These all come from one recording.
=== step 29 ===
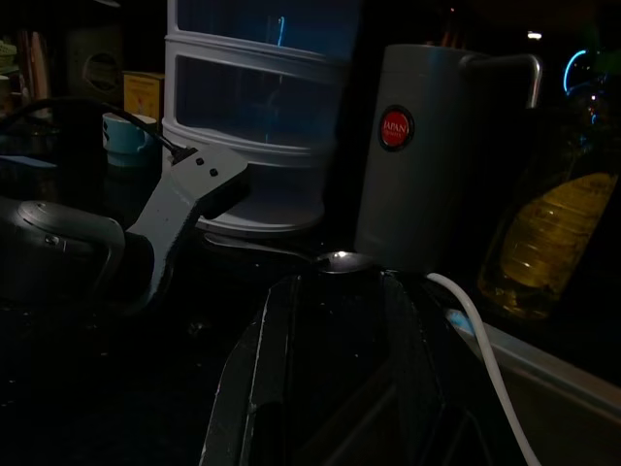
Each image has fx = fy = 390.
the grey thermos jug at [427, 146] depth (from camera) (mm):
385
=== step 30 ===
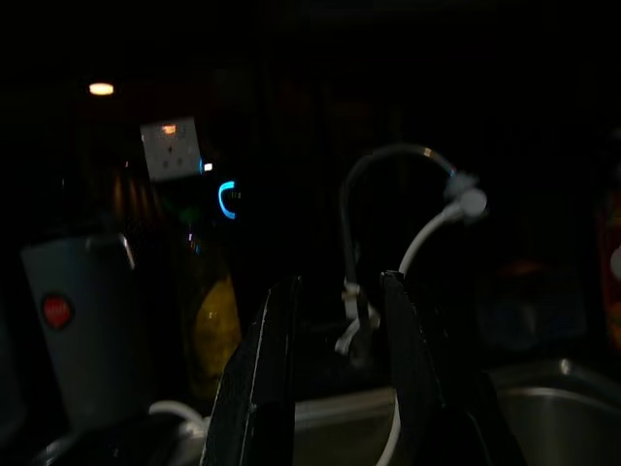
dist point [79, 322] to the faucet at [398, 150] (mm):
433
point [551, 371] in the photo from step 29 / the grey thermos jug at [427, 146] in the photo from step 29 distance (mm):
244
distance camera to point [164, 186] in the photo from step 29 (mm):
256
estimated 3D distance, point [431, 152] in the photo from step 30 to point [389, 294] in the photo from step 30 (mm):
403
